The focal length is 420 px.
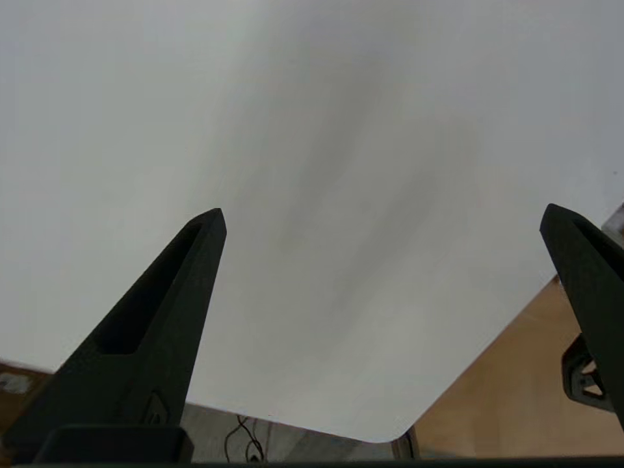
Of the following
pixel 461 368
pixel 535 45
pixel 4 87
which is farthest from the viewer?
pixel 461 368

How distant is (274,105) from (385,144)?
2.96 inches

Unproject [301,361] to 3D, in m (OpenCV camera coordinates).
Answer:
(-0.009, 0.117, 0.387)

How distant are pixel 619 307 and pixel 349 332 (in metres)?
0.297

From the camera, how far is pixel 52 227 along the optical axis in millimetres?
312

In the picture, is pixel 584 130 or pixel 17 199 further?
pixel 17 199

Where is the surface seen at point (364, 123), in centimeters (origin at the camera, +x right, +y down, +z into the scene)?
(3.4, -7.1, 26.9)

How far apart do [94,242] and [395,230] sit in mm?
219

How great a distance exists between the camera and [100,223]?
1.020 feet

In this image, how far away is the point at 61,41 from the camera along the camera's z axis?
24.8 cm

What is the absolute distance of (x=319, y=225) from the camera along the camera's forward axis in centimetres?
31.0

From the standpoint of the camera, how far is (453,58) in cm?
24.7

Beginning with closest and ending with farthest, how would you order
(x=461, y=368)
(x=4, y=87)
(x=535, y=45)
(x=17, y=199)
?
(x=535, y=45) < (x=4, y=87) < (x=17, y=199) < (x=461, y=368)

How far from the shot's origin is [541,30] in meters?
0.237

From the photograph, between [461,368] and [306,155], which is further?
[461,368]

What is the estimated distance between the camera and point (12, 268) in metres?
0.332

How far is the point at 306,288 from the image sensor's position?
0.341 meters

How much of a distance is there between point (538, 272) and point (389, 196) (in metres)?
0.151

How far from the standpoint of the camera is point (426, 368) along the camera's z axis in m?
0.394

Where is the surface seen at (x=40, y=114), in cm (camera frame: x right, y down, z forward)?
(-16.2, -7.2, 27.0)

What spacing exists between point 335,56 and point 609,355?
216mm

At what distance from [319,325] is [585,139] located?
0.251 m

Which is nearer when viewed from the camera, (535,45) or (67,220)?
(535,45)
